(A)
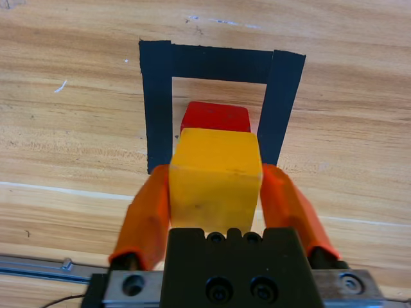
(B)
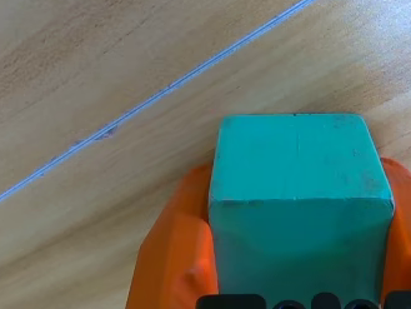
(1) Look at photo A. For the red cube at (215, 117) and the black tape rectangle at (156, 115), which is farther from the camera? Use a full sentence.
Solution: Of the two, the red cube at (215, 117) and the black tape rectangle at (156, 115), the farther is the black tape rectangle.
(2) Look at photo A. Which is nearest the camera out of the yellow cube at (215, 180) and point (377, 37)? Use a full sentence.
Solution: Of the yellow cube at (215, 180) and point (377, 37), nearest the camera position is the yellow cube at (215, 180).
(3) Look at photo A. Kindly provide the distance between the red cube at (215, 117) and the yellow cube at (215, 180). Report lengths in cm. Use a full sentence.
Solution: The red cube at (215, 117) and the yellow cube at (215, 180) are 5.6 cm apart.
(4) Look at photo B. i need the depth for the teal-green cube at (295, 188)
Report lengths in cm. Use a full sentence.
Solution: The teal-green cube at (295, 188) is at a depth of 10.7 cm.
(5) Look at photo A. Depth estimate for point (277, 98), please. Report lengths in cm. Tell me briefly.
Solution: The distance from the camera to point (277, 98) is 16.7 cm.
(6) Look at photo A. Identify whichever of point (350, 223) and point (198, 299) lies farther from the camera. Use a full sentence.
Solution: From the camera's viewpoint, the farther of point (350, 223) and point (198, 299) is point (350, 223).
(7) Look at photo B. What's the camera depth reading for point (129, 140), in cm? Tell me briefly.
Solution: Looking through the camera, point (129, 140) is about 14.8 cm away.
